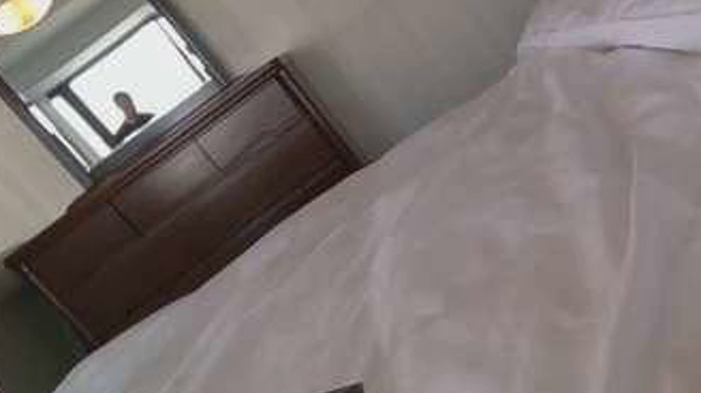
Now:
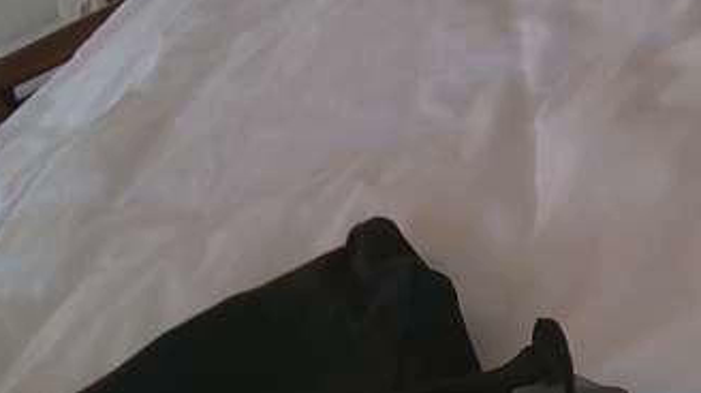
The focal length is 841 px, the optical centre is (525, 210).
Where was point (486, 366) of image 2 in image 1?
out of view
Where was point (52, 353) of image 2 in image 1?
out of view
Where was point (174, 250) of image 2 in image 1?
out of view
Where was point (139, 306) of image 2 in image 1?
out of view
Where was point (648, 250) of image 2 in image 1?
out of view
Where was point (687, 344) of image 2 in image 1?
out of view
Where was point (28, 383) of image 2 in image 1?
out of view
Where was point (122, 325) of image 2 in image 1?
out of view
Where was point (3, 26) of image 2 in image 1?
out of view
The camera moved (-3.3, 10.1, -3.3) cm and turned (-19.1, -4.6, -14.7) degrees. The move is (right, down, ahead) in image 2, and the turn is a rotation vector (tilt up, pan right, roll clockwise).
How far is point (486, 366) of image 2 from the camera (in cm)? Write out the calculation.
Match in image 1: out of view, so can't triangulate
Depth: about 29.6 cm
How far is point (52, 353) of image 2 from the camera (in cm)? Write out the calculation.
Match in image 1: out of view, so can't triangulate
Depth: about 42.8 cm
